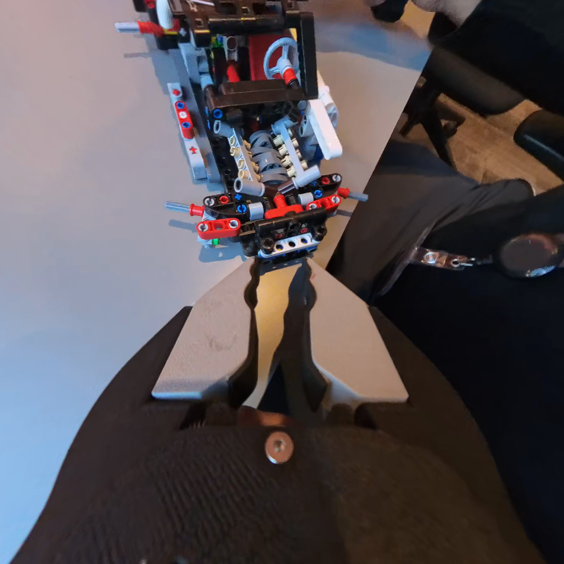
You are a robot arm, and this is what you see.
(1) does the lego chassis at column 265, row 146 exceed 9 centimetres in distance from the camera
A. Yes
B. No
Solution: A.
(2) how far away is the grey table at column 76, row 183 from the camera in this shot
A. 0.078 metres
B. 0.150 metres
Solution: B.
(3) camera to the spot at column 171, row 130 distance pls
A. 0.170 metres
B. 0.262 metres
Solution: A.
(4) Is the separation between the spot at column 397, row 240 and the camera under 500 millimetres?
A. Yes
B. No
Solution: A.
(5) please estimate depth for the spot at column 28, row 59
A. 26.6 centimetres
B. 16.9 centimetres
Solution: B.
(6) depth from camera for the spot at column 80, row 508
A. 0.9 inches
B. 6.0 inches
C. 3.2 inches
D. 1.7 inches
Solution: D.
